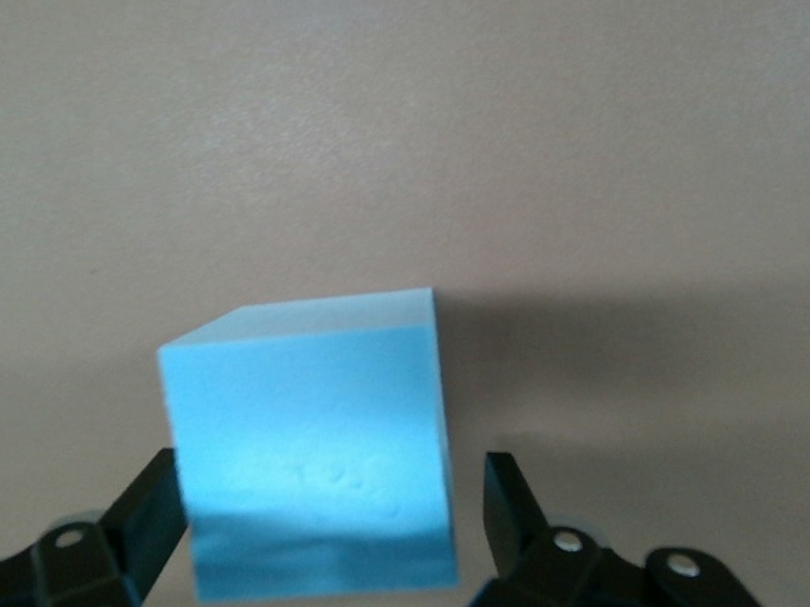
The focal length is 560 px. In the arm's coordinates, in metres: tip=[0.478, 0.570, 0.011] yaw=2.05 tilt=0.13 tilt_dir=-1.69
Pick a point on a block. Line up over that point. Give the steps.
Block: at (312, 464)
Where the gripper would land: (341, 467)
Offset right in the picture ≈ 0.001 m
Offset up in the picture ≈ 0.017 m
Picture right, in the arm's axes = (cos(yaw), sin(yaw)) = (cos(2.05), sin(2.05)) = (-0.461, 0.887)
Picture up, in the arm's axes = (-sin(yaw), cos(yaw)) = (-0.887, -0.461)
Move = offset right × picture right + offset up × picture up = 0.001 × (-0.461, 0.887) + 0.017 × (-0.887, -0.461) = (-0.016, -0.007) m
Target = tip + move = (0.478, 0.570) + (-0.016, -0.007) = (0.462, 0.563) m
Distance to move = √((-0.016)² + (-0.007)²) = 0.017 m
Already lined up (within 0.02 m)? 0.017 < 0.02, so yes
